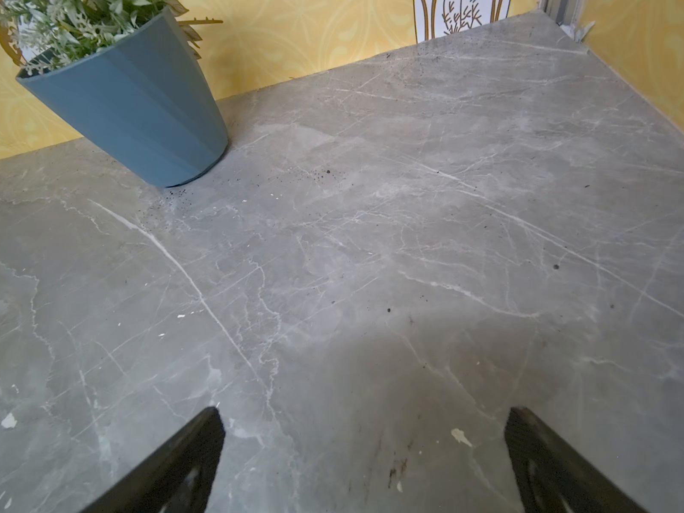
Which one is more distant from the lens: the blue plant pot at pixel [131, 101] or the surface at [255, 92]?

the surface at [255, 92]

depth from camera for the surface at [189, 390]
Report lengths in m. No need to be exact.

about 0.20m

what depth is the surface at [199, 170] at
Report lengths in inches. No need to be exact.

about 13in

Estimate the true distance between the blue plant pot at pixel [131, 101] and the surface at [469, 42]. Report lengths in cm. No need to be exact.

about 39cm

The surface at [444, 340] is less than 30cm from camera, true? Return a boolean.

true

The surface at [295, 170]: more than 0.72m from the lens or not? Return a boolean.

false

